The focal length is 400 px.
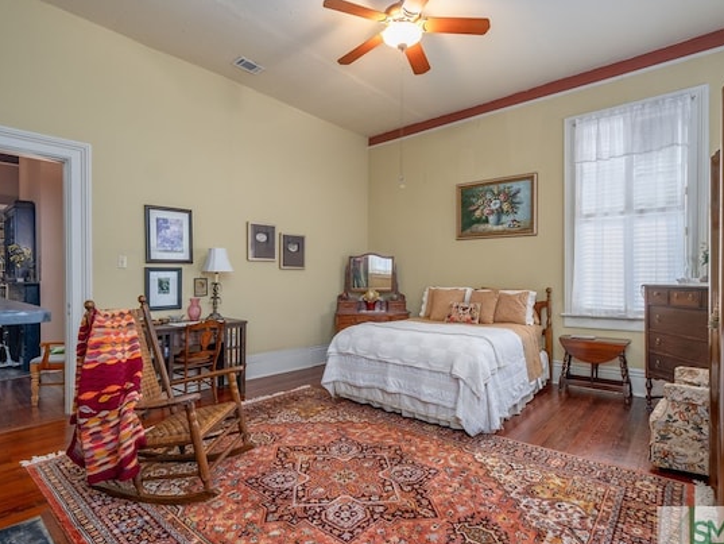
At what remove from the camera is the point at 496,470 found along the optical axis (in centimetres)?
237

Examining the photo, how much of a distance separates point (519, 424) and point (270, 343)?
2926 millimetres

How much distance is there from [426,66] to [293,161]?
2328 millimetres

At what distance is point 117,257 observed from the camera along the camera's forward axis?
360 cm

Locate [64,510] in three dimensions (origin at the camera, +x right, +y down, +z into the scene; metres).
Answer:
(-1.49, 1.19, 1.97)

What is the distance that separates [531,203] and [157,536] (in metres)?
4.51

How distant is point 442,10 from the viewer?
10.5 ft

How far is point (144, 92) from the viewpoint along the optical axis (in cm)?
376

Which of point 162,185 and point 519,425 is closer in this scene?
point 519,425

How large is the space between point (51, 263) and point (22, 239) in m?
0.75

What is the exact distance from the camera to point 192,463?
246 centimetres

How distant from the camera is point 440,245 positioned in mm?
5429

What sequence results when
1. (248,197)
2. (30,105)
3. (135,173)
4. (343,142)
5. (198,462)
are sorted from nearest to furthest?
(198,462)
(30,105)
(135,173)
(248,197)
(343,142)

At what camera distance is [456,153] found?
524cm

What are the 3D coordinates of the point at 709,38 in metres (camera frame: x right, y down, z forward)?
(3.10, -2.07, 3.53)

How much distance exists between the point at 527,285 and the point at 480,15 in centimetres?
282

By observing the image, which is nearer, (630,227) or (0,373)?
(630,227)

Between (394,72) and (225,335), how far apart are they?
323cm

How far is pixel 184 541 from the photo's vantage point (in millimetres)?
1742

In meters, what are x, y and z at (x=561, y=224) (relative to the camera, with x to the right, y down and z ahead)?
(2.23, -0.52, 4.41)

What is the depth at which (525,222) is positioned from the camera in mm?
4669

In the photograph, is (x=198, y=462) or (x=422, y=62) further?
(x=422, y=62)

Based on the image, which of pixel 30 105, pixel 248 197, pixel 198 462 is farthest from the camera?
pixel 248 197
